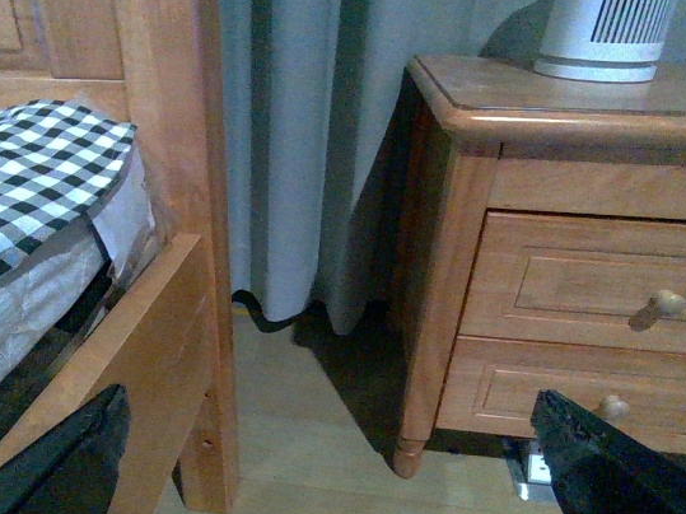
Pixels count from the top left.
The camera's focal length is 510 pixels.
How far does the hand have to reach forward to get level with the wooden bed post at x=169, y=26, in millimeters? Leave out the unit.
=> 314
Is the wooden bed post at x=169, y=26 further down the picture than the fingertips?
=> no
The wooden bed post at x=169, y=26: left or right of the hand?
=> left
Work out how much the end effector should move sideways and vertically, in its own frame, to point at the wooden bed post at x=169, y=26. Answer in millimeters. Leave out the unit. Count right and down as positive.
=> [-86, -59]
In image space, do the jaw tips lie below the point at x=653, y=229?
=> yes
